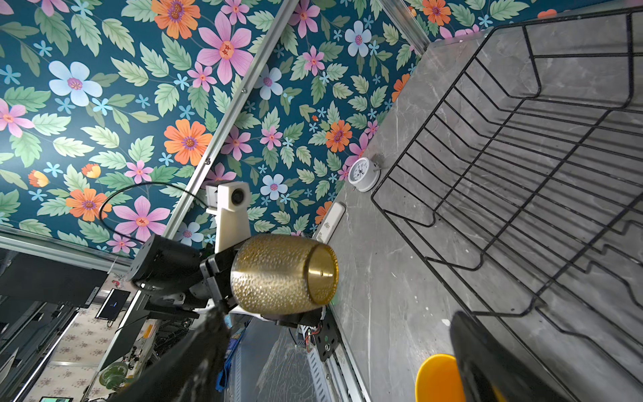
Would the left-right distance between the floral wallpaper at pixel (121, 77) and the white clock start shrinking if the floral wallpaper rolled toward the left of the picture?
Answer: no
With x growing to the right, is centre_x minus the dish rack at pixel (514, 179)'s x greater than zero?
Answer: no
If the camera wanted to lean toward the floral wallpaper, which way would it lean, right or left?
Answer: left
